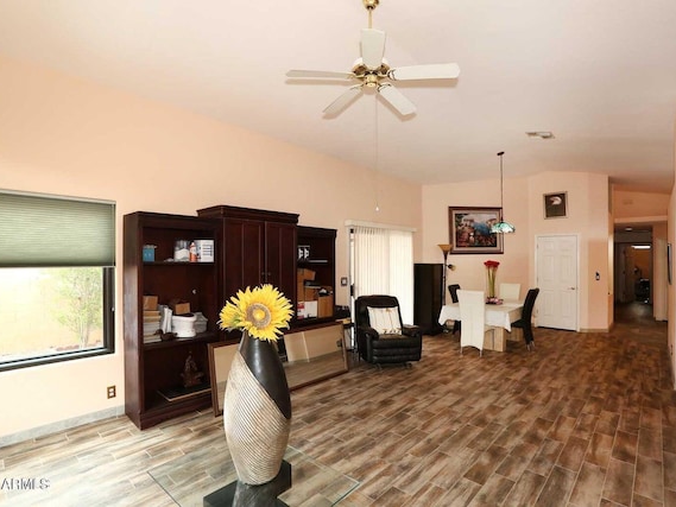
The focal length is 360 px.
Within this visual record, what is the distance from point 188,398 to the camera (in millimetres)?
3581

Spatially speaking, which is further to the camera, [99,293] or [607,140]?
[607,140]

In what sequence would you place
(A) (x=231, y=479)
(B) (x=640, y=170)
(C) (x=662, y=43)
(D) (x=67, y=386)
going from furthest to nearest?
(B) (x=640, y=170) → (D) (x=67, y=386) → (C) (x=662, y=43) → (A) (x=231, y=479)

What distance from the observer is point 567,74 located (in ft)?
10.6

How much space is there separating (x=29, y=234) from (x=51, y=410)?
1.52 m

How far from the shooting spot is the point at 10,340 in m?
3.11

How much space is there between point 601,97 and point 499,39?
1801 millimetres

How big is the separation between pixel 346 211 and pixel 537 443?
4.16 meters

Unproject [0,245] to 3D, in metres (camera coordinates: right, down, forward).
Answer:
(-2.68, -0.07, 2.93)

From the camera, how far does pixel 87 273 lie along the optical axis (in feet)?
11.5

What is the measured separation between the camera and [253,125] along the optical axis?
450cm

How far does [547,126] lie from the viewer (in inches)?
180

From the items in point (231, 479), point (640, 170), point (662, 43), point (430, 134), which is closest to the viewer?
point (231, 479)

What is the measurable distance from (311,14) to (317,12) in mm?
52

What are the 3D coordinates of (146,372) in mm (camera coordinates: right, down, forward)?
(-1914, 1191, 3660)

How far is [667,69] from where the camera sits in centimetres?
312

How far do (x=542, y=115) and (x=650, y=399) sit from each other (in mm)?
3360

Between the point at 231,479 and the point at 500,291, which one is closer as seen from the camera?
the point at 231,479

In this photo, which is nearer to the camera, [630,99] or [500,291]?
[630,99]

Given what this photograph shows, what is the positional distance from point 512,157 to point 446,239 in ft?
7.69

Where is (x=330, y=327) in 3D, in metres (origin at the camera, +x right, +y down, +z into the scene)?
(-0.09, 1.02, 5.02)

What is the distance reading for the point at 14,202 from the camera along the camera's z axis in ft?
9.87

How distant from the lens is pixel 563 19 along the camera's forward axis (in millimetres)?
2475
